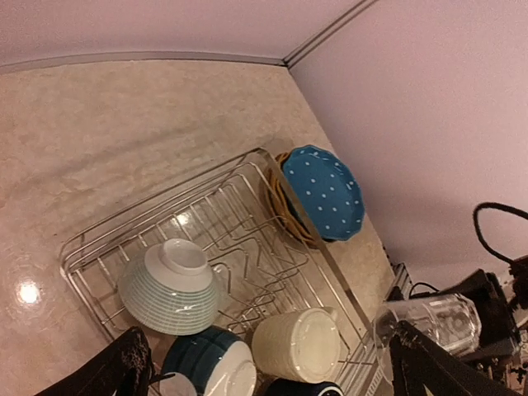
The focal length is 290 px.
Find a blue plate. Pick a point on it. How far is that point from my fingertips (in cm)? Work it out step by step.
Where the fingertips would meet: at (268, 342), depth ≈ 9.4 cm
Blue plate: at (325, 186), depth ≈ 55.8 cm
Forward = object depth − fingertip depth = 55.8 − 9.4 = 46.4 cm
Right of the fingertips ≈ 11.7 cm
Down from the fingertips ≈ -7.5 cm
Straight-line distance = √(forward² + right² + down²) = √(46.4² + 11.7² + (-7.5)²) = 48.4 cm
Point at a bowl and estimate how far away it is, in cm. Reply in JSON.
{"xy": [167, 286], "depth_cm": 24.2}
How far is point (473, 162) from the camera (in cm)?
62.0
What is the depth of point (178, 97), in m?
0.48
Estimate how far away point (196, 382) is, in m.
0.22
